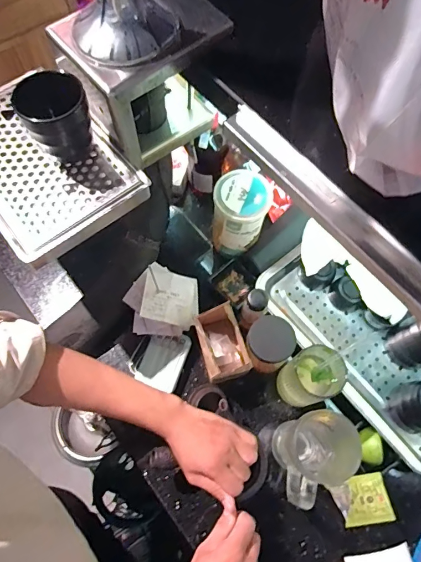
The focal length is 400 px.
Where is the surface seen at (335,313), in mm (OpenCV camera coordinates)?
(209, 54, 664)

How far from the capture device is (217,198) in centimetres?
60.0

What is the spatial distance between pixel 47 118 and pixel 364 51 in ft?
1.001

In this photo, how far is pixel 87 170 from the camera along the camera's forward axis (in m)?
0.478

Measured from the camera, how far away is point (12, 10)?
3.111 ft

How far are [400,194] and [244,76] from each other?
0.239 meters

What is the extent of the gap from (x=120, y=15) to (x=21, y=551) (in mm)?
506

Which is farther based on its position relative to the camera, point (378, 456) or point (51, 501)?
point (378, 456)

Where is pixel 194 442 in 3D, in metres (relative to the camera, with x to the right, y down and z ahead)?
(-0.020, 0.201, 0.494)

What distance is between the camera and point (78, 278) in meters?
0.694

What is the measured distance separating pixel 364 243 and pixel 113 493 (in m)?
0.609

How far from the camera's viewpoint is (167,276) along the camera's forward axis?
0.637 m

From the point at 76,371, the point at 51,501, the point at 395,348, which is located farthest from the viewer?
the point at 395,348

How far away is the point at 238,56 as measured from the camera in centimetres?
46.8

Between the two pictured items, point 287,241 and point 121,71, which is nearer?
point 121,71

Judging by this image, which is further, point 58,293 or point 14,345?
point 58,293

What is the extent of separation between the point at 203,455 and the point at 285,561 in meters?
0.217

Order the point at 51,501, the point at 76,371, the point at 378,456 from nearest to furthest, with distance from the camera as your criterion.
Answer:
the point at 51,501
the point at 76,371
the point at 378,456

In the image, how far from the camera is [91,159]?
1.573 feet

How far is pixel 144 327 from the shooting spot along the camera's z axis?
0.626m

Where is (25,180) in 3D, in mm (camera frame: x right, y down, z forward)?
(-220, -119, 472)

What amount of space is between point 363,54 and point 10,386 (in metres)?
0.460

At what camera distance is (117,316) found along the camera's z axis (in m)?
0.650
